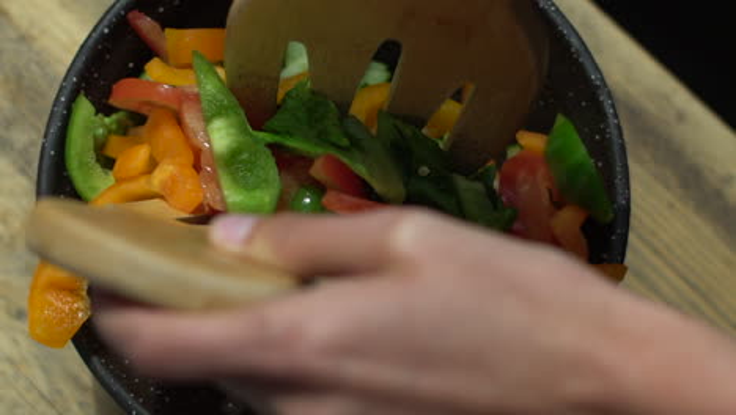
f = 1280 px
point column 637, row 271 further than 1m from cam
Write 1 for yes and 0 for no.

0

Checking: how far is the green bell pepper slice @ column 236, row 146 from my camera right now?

Approximately 0.536m.

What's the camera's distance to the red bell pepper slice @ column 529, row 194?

0.560m.

